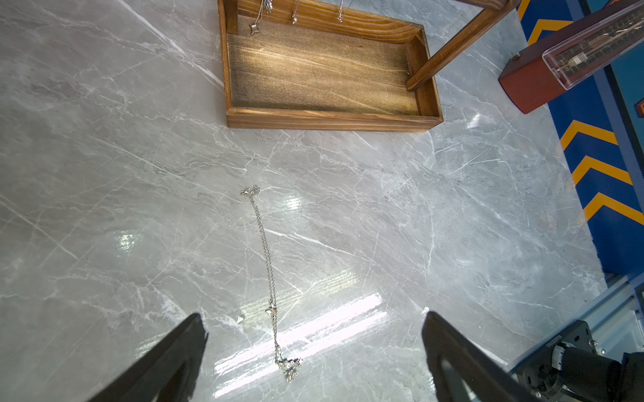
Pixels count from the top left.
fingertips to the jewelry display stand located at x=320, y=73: Right 0.9 centimetres; up 9.1 centimetres; forward 29.4 centimetres.
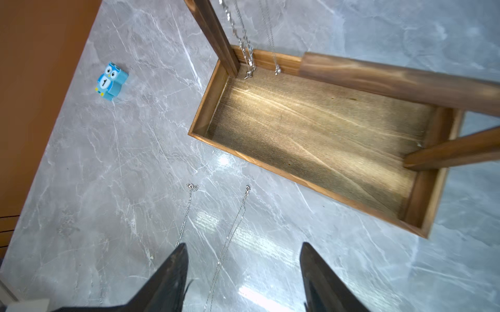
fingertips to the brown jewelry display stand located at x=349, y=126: Right 14.1 centimetres; up 1.1 centimetres; forward 16.6 centimetres.
